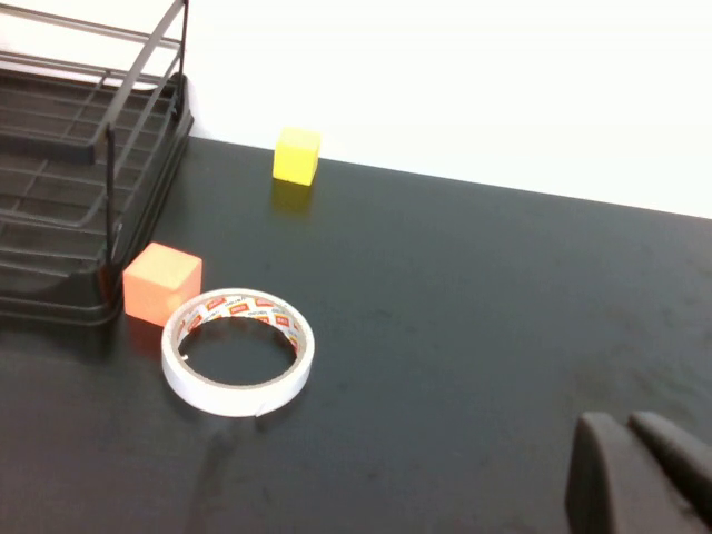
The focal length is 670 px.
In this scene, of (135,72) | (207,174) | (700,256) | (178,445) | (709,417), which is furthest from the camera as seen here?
(700,256)

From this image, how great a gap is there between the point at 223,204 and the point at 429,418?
10.21 inches

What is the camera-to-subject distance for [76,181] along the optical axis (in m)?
0.538

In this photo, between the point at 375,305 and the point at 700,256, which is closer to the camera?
the point at 375,305

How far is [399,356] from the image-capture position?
472mm

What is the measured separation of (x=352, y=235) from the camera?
0.571 meters

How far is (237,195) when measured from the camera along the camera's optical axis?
583 millimetres

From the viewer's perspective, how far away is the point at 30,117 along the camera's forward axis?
0.587 m

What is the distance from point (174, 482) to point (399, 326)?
0.652ft

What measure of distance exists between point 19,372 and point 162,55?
0.356m

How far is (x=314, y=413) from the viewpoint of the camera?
42.0 cm

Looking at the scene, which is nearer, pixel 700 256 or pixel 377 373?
pixel 377 373

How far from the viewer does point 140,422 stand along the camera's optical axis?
0.391 m

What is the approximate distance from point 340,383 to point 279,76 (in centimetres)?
33.1

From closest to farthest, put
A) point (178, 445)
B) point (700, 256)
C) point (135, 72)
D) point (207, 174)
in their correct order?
point (178, 445)
point (135, 72)
point (207, 174)
point (700, 256)

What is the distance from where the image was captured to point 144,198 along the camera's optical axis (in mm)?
515

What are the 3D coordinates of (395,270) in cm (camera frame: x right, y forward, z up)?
(3.3, 54.5, 0.9)

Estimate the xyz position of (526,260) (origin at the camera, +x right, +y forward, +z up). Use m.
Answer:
(0.151, 0.592, 0.018)

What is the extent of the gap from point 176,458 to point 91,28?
17.30 inches

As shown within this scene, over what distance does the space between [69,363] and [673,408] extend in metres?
0.408

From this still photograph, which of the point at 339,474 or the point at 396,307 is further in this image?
the point at 396,307

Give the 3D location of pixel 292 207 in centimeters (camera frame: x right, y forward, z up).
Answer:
(-5.4, 58.5, 6.4)

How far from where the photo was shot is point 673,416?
475 mm
